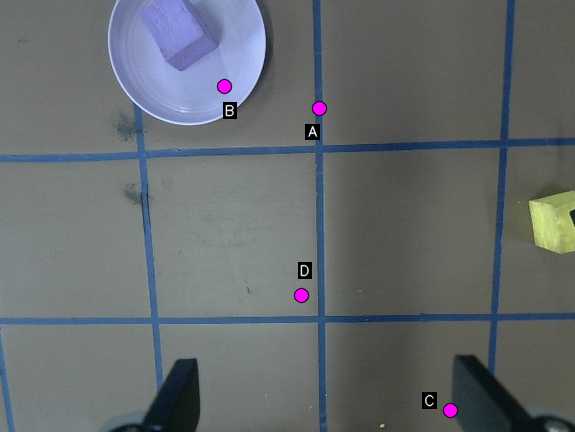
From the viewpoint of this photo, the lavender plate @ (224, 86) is 543 mm away.
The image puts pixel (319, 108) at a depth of 547 mm.
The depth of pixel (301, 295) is 587 mm.
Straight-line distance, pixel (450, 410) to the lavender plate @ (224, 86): 556 mm.
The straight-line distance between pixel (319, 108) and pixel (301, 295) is 258 mm.
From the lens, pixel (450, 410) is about 603 mm away.
